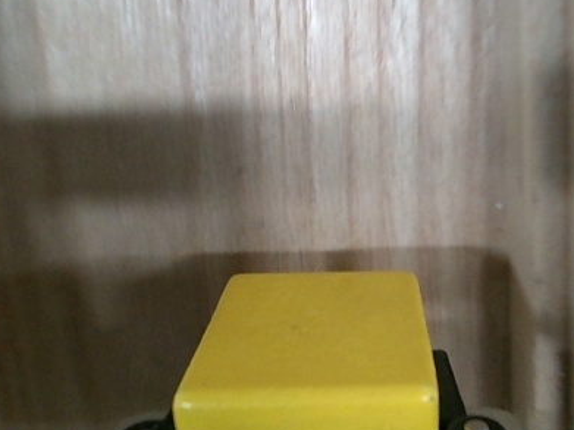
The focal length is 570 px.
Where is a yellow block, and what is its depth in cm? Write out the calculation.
Location: (306, 402)
Edge pixels: (175, 396), (436, 396)
Apparent size = 436 - 175 = 261 px
Real size ≈ 5.0 cm
Distance = focal length × real size / apparent size = 570 × 5.0 / 261 = 10.9 cm
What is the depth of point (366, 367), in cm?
11.6
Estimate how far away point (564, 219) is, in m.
0.13
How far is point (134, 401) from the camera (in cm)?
19.0
